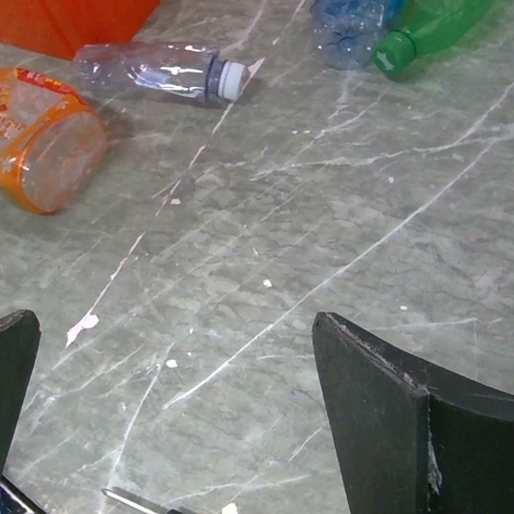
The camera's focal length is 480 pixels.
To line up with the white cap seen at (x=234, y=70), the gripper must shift right.
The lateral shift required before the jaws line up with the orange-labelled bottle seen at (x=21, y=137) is 0.140 metres left.
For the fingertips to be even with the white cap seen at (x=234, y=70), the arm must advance 0.317 metres.
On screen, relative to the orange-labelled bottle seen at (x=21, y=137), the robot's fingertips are lower.
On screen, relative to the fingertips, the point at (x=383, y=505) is lower.
